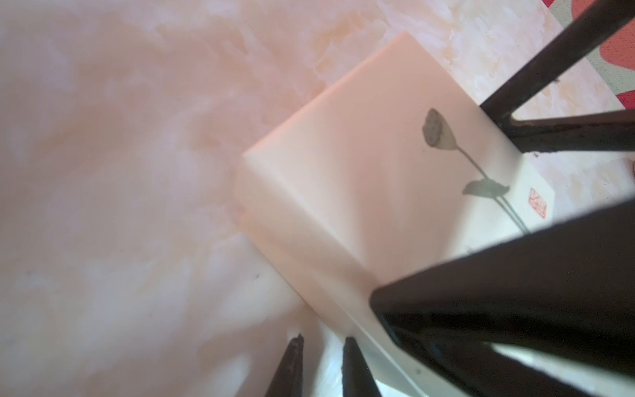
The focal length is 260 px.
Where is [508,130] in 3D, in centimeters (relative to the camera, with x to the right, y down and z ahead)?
(7.1, -2.3, 9.5)

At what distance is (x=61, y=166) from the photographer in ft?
0.306

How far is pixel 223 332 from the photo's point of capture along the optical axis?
97 millimetres

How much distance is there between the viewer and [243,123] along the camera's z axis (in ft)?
0.401

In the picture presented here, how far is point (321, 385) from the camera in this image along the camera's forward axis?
0.338ft

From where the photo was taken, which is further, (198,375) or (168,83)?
(168,83)

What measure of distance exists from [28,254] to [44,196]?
1.8cm

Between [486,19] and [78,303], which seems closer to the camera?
[78,303]

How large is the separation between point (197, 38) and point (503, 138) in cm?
13.9

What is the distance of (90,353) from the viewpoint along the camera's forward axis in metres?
0.083

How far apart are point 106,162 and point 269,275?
0.071 metres

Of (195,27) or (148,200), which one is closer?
(148,200)

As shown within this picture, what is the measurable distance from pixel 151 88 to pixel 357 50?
4.60 inches

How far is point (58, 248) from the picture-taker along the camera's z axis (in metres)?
0.087

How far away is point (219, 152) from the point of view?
114mm

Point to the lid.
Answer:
[360, 165]

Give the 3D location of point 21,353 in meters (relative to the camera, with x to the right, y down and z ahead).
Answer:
(-0.084, 0.042, 0.077)

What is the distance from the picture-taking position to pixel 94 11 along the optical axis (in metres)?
0.112
